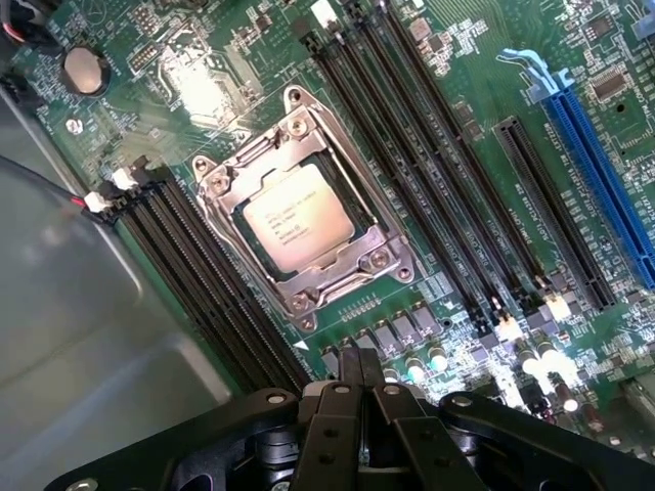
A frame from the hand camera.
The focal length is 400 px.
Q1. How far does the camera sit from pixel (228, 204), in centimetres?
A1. 19.3 cm

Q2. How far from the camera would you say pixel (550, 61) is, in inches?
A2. 6.2 in

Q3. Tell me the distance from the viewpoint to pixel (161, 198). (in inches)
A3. 7.9 in

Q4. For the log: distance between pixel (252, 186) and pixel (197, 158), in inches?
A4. 1.3 in

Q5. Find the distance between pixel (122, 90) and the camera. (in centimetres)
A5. 19.4 cm

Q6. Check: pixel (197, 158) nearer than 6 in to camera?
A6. no

